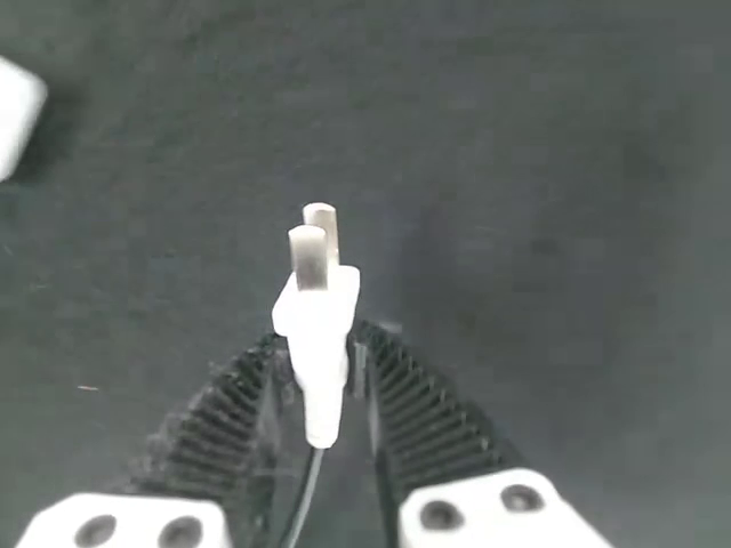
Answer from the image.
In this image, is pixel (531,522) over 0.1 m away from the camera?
no
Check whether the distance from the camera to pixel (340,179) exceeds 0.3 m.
no
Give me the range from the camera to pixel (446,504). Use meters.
In this image, the depth of pixel (446,504) is roughly 0.08 m.
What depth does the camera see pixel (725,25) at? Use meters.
Pixel (725,25) has a depth from the camera of 0.17 m.
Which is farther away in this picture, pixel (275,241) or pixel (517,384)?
Between pixel (275,241) and pixel (517,384), the greater distance from the camera belongs to pixel (517,384).
